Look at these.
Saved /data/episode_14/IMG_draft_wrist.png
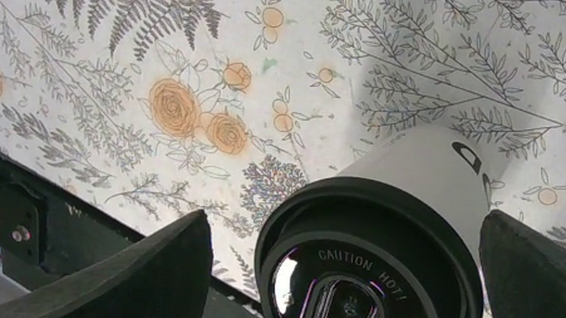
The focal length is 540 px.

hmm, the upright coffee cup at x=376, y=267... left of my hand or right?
right
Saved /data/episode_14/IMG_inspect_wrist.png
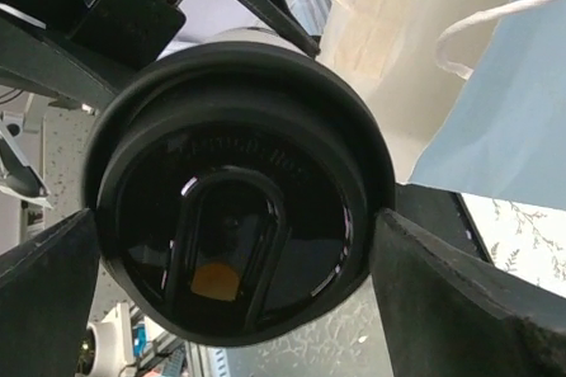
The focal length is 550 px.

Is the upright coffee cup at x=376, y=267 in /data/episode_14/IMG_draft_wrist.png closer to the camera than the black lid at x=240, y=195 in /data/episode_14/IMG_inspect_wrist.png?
nope
